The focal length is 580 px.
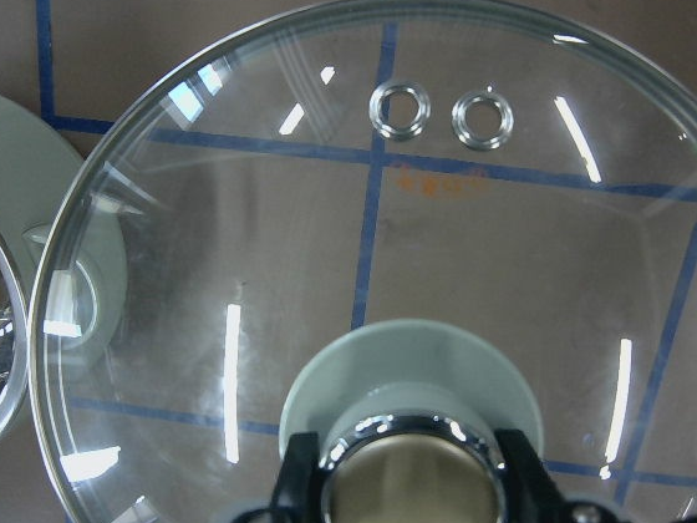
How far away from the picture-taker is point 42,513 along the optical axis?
544mm

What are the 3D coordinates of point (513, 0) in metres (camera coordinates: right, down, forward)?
(0.108, -0.171, 0.369)

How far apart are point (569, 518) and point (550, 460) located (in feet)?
1.213

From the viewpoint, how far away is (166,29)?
397 millimetres

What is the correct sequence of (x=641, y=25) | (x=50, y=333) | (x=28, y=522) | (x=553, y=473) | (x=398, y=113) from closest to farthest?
(x=50, y=333) < (x=398, y=113) < (x=641, y=25) < (x=553, y=473) < (x=28, y=522)

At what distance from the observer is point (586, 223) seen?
0.385 metres

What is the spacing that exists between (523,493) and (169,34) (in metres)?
0.378

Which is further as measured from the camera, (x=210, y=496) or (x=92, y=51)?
(x=92, y=51)

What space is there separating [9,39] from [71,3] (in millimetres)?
55

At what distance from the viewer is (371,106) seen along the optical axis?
0.197 metres

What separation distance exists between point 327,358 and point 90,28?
1.177 ft

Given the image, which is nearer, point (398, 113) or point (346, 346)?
point (346, 346)

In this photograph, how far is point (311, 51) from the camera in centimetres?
16.9

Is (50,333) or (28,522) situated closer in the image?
(50,333)

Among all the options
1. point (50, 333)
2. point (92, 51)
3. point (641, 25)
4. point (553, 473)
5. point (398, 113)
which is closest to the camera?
point (50, 333)

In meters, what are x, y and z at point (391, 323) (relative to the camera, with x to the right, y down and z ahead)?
(0.011, 0.016, 0.151)

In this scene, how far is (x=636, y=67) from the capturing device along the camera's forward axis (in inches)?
6.41

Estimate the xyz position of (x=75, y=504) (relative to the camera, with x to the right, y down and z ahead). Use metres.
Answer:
(-0.088, 0.079, 0.190)

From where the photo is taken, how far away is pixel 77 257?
0.592ft

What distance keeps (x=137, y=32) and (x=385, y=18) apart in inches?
11.73

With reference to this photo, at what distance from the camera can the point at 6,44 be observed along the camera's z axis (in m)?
0.411

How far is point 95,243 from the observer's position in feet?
0.597

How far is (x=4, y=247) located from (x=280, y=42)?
0.222m
